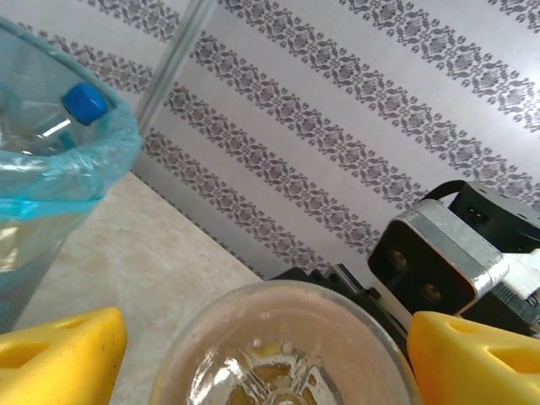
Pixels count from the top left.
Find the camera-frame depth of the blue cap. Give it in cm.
about 27.4cm
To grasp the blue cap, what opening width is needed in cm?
about 3.3cm
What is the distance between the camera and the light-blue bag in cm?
about 16.8cm
